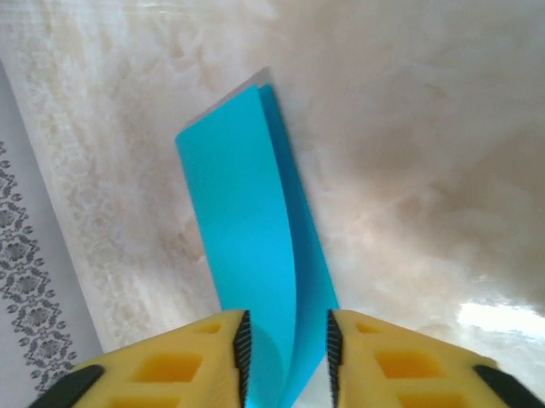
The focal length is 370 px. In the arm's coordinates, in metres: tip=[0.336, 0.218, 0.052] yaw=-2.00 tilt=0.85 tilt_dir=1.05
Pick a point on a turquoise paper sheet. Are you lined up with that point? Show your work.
Turquoise paper sheet: at (246, 189)
Spot straight below the gripper: (386, 263)
Offset right in the picture ≈ -0.066 m
Offset up in the picture ≈ 0.008 m
Picture right, in the arm's axes = (cos(yaw), sin(yaw)) = (cos(-2.00), sin(-2.00)) = (-0.416, -0.909)
Picture up, in the arm's axes = (-sin(yaw), cos(yaw)) = (0.909, -0.416)
Move = offset right × picture right + offset up × picture up = -0.066 × (-0.416, -0.909) + 0.008 × (0.909, -0.416) = (0.035, 0.057) m
New position = tip + move = (0.336, 0.218) + (0.035, 0.057) = (0.371, 0.275) m
Distance to move = √(0.035² + 0.057²) = 0.067 m
Lined up (within 0.02 m)? 0.067 ≥ 0.02, so no
